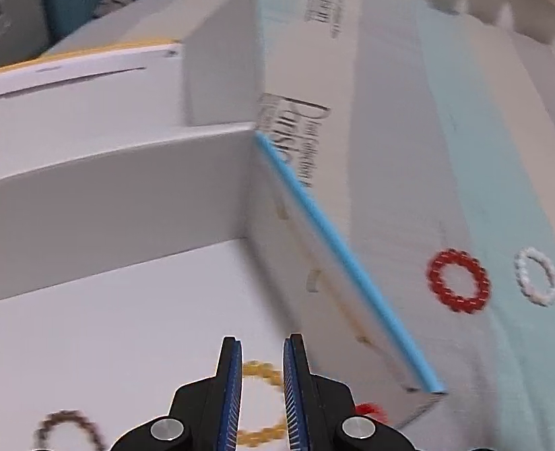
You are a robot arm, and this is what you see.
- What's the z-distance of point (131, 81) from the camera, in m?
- Depth: 0.471 meters.
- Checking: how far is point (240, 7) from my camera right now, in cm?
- About 30.9 centimeters from the camera.
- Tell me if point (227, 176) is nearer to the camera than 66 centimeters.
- Yes.
